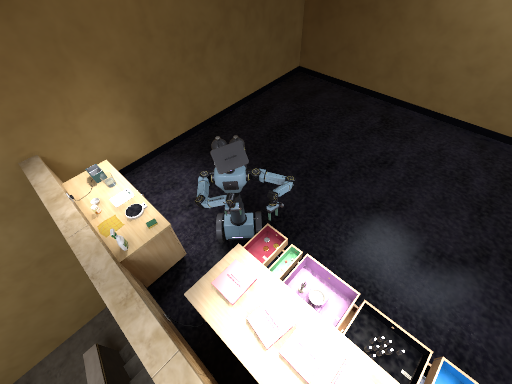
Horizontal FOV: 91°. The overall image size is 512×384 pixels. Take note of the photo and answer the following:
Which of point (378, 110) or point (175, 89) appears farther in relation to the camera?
point (378, 110)

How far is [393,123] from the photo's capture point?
455.4cm

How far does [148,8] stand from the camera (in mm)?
3093

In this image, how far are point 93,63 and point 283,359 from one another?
360.4 cm

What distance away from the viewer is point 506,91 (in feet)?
12.221

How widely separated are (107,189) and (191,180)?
1272 millimetres

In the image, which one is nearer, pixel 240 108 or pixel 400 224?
pixel 400 224

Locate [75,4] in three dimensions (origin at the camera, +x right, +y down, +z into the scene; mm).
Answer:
(-1874, -1947, 2597)

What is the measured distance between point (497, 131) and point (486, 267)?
2610mm

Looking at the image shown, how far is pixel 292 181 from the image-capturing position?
7.243ft

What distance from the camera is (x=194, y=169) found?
13.202ft

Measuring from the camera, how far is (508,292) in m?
2.623

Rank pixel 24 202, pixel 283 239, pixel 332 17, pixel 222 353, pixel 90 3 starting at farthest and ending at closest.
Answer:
pixel 332 17 → pixel 24 202 → pixel 90 3 → pixel 222 353 → pixel 283 239

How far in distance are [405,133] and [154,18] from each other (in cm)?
424.4

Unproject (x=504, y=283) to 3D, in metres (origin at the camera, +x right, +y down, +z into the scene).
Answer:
(2.665, 0.981, 2.683)

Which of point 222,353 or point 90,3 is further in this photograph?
point 90,3

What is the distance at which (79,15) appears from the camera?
104.82 inches

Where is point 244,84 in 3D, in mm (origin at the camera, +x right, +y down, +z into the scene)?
(-228, -2130, 4955)

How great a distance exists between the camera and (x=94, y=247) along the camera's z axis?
2.162 m

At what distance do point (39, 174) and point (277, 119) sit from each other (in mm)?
3669

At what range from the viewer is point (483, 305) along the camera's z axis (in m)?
2.555

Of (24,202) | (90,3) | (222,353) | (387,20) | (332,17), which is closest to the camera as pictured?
(222,353)

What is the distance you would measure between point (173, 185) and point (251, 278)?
2.440 metres
